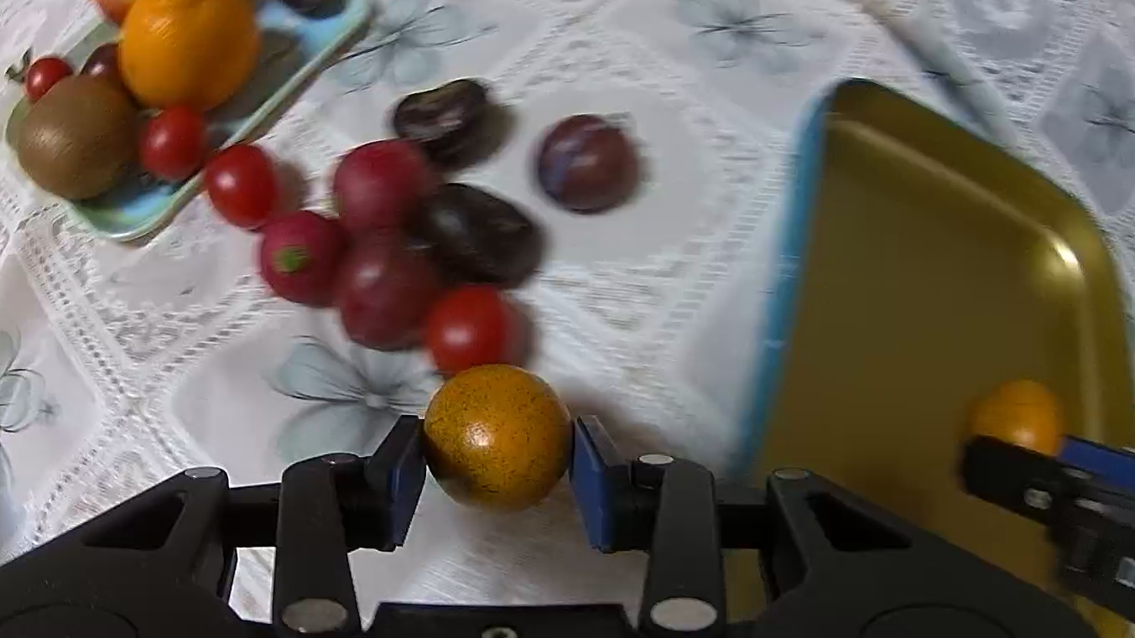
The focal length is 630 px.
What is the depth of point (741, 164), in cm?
26.3
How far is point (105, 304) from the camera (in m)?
0.22
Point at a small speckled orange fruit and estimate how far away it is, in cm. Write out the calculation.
Location: (498, 437)
Edge pixels: (497, 365), (497, 509)
Span in the image = 509 - 365 = 144 px
Real span ~ 3.5 cm
Depth = focal length * real span / span in the image = 630 * 3.5 / 144 = 15.3 cm
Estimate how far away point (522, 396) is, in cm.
14.5
